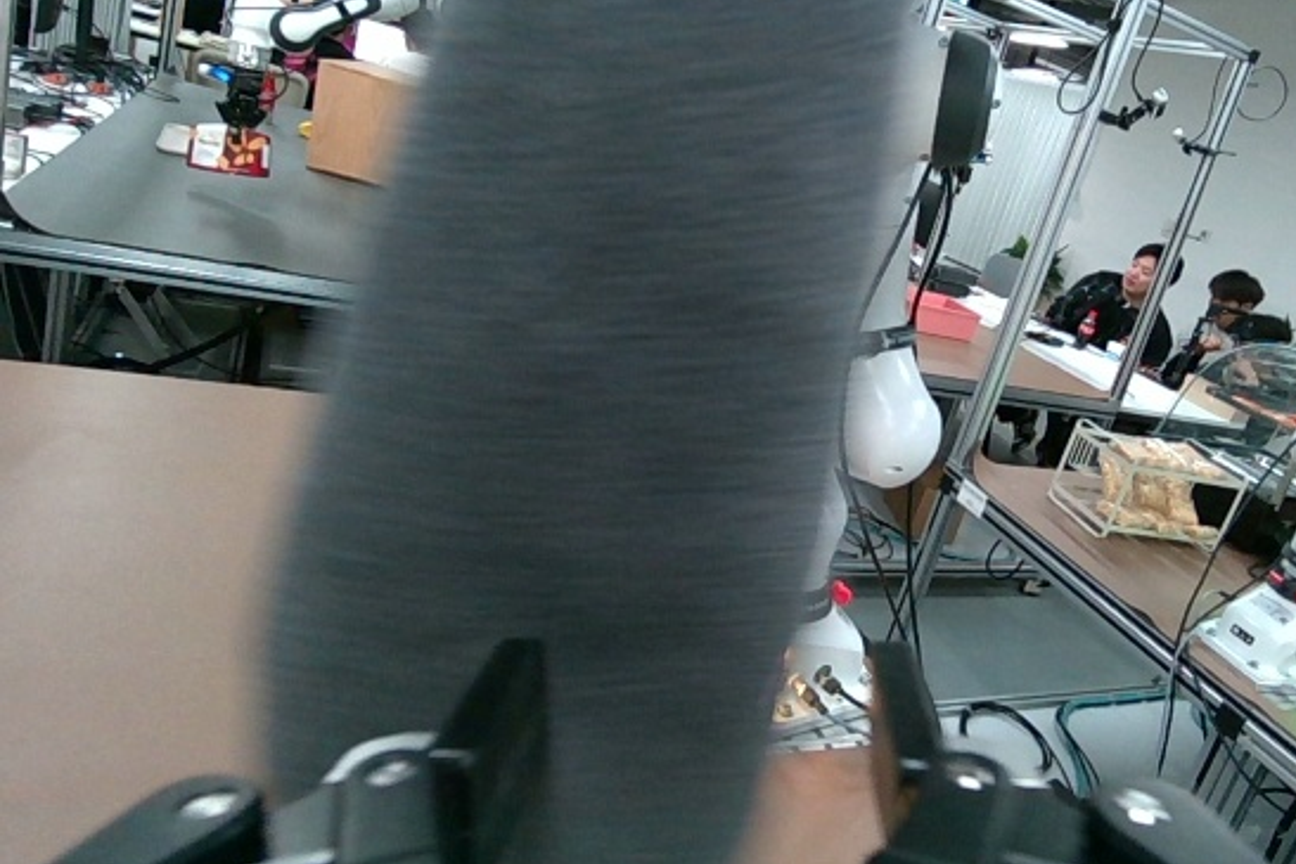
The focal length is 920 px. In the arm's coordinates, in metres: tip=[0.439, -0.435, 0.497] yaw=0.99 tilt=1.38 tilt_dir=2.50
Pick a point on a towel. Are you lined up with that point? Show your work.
Towel: pixel (614, 230)
Going straight down, the gripper lands at: (708, 682)
Gap right in the picture ≈ -0.035 m
Gap up in the picture ≈ 0.006 m
Picture right, in the arm's axes = (cos(yaw), sin(yaw)) = (cos(0.99), sin(0.99)) = (0.549, 0.836)
Picture up, in the arm's axes = (-sin(yaw), cos(yaw)) = (-0.836, 0.549)
Move = gap right × picture right + gap up × picture up = -0.035 × (0.549, 0.836) + 0.006 × (-0.836, 0.549) = (-0.024, -0.026) m
Target = tip + move = (0.439, -0.435) + (-0.024, -0.026) = (0.415, -0.461) m
Distance to move = √((-0.024)² + (-0.026)²) = 0.035 m
Lined up (within 0.02 m)? 0.035 ≥ 0.02, so no
